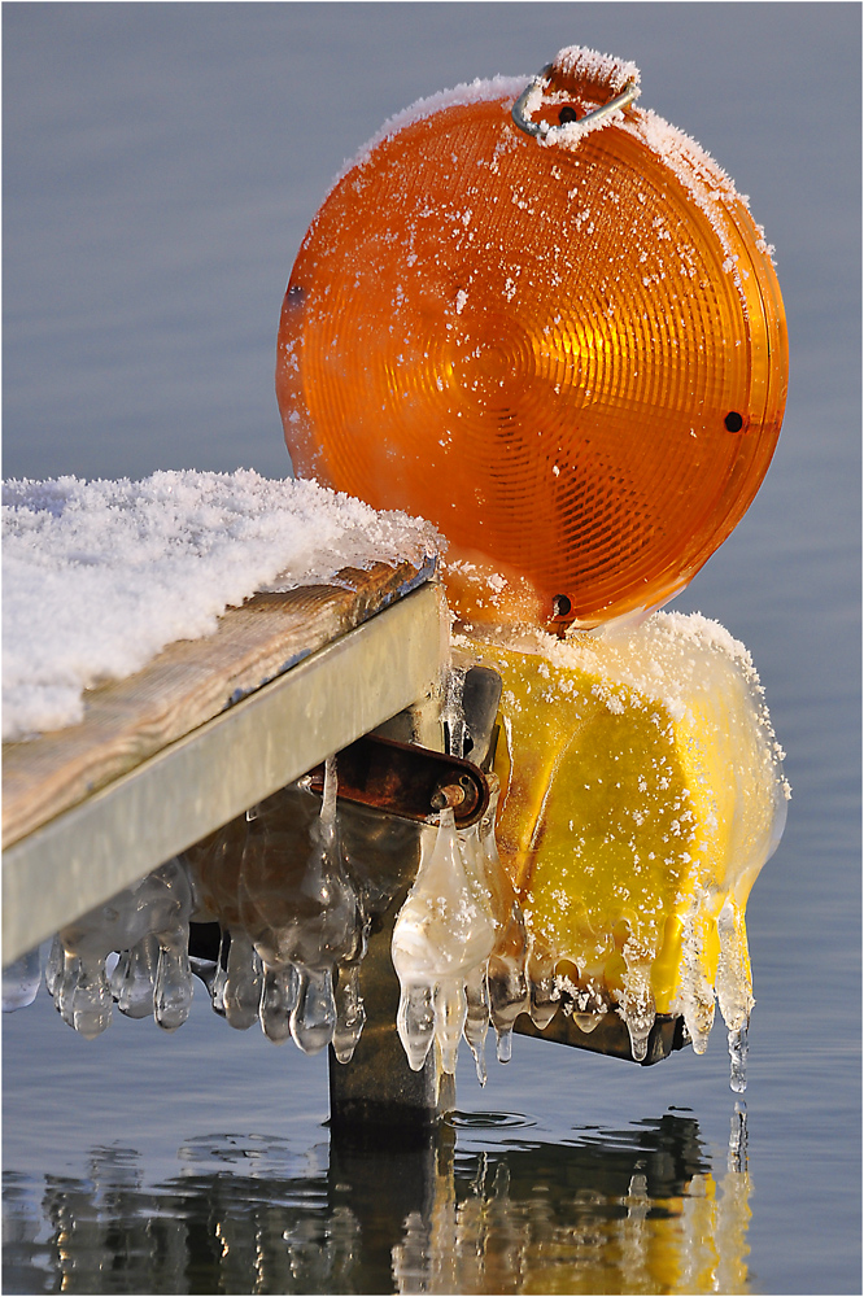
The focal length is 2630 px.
How long would the metal clamp at (567, 126) be if I held it up to a ruler?
1. 4.4 cm
2. 8.1 cm
1. 4.4 cm
Quick check: the orange warning lamp at (541, 344) wider than 13 cm?
1. No
2. Yes
2. Yes
How much jaw opening does the yellow lamp body at (640, 808) require?
1. 5.8 cm
2. 17.1 cm
3. 10.0 cm
4. 3.4 cm
3. 10.0 cm
gripper aperture needed for the rusty metal bracket at (406, 781)?
1. 2.5 cm
2. 1.3 cm
3. 4.8 cm
1. 2.5 cm
